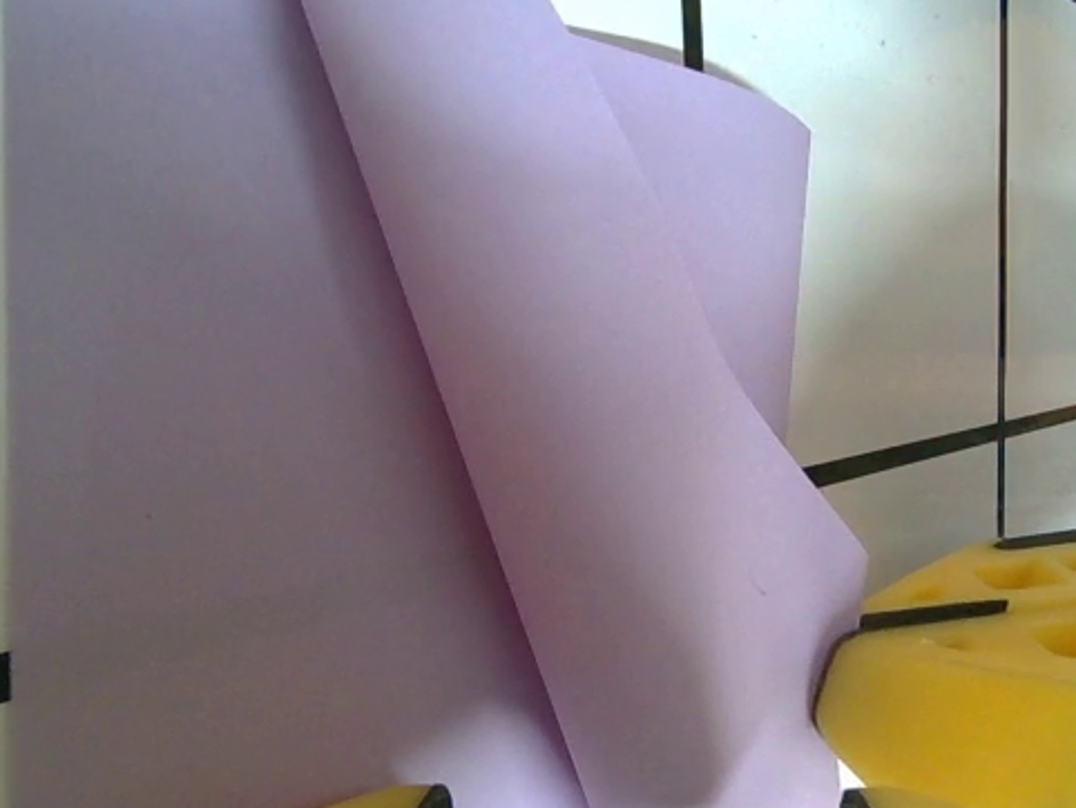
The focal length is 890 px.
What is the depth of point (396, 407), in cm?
9.2
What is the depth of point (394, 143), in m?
0.086
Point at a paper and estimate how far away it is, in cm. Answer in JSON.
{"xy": [266, 628], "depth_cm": 8.4}
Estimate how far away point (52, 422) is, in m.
0.071
